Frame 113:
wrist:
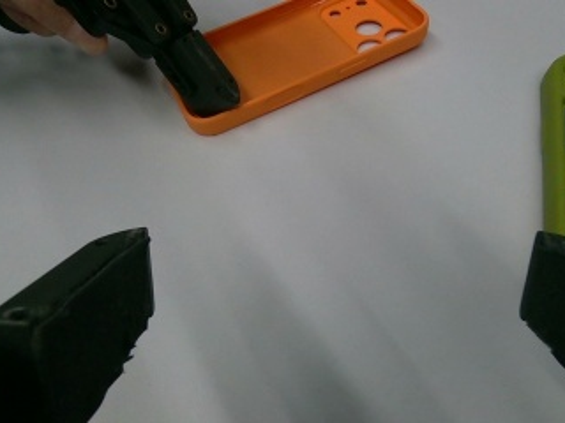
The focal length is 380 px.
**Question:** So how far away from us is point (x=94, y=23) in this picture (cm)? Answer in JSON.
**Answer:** {"value_cm": 19.2}

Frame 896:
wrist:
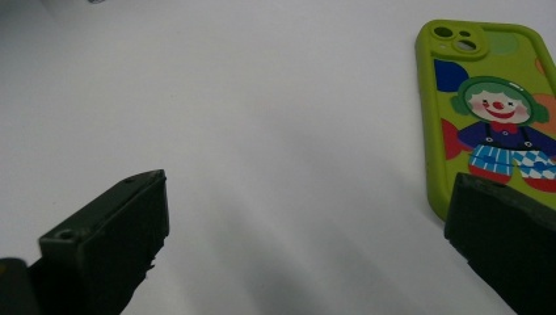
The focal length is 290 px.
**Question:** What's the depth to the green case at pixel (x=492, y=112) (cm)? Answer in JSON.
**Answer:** {"value_cm": 15.5}

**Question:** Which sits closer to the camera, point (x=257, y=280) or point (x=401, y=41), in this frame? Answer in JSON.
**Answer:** {"value": "point (x=257, y=280)"}

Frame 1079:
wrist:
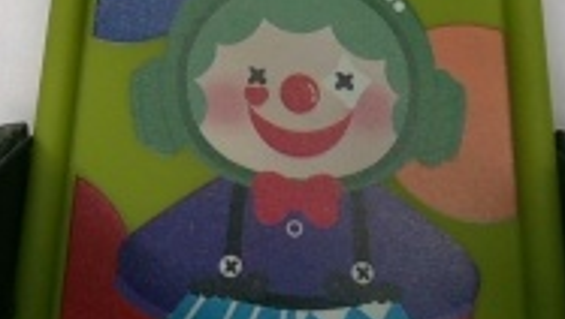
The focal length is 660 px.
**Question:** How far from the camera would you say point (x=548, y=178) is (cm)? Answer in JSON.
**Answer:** {"value_cm": 8.6}

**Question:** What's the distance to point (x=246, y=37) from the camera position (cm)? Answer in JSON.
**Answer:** {"value_cm": 8.7}

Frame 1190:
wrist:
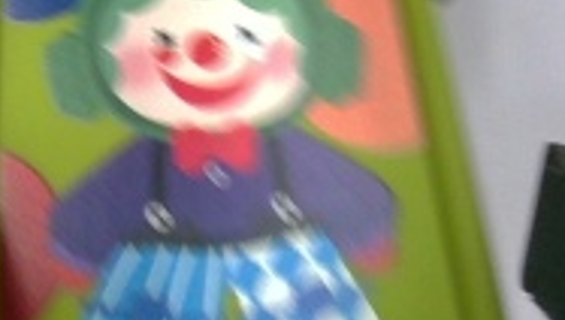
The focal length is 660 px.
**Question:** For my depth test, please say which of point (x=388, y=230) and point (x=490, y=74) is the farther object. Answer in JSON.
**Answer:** {"value": "point (x=490, y=74)"}

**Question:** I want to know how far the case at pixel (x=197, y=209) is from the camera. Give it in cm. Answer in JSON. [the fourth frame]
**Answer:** {"value_cm": 8.0}

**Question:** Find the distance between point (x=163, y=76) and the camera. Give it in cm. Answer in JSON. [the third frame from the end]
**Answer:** {"value_cm": 20.1}

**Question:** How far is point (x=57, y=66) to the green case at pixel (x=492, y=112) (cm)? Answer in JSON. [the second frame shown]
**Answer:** {"value_cm": 29.9}

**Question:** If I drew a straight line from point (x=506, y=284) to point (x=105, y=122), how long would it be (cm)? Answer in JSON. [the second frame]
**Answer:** {"value_cm": 20.9}

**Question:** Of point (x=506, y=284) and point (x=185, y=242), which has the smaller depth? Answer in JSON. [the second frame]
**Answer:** {"value": "point (x=506, y=284)"}

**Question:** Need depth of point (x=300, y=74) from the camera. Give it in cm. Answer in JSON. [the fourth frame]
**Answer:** {"value_cm": 8.8}

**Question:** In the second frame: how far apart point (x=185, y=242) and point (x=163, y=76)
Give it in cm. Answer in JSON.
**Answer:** {"value_cm": 12.3}

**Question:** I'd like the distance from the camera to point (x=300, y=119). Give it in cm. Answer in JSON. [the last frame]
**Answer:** {"value_cm": 8.6}

